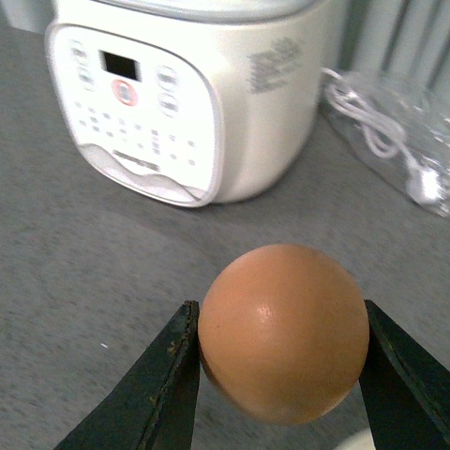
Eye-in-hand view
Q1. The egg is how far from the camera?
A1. 3.0 inches

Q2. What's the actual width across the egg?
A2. 1.5 inches

